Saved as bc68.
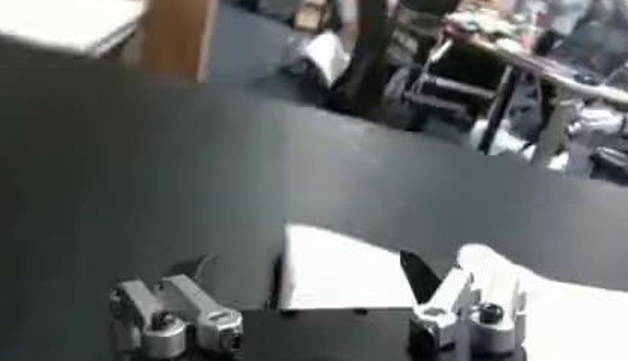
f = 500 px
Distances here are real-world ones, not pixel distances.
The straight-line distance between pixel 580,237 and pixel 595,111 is 1912 mm.
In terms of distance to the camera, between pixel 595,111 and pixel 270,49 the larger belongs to pixel 270,49.
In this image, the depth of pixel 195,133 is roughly 444 mm.
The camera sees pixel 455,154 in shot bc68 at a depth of 593 mm.
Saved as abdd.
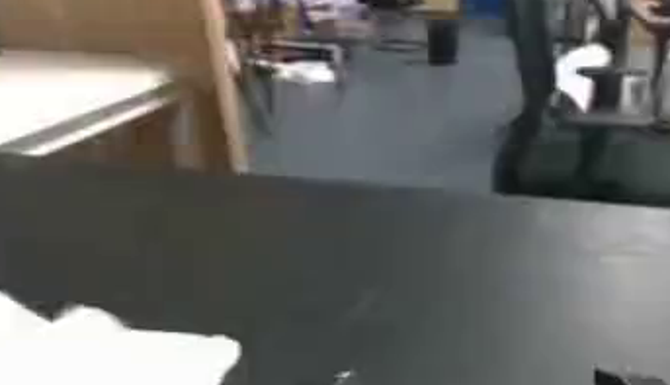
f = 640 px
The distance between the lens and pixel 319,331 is 420 mm.
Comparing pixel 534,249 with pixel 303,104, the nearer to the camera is pixel 534,249.
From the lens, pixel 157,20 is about 1575 mm away.
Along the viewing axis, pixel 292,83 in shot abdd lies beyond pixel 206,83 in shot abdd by 3581 mm.
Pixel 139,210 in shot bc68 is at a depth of 315 mm.
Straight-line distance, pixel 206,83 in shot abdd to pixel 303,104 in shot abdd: 3011 mm.
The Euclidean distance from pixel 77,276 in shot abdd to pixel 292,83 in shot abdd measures 4516 mm.
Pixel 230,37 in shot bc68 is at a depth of 4608 mm.
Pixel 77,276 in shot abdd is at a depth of 517 mm.
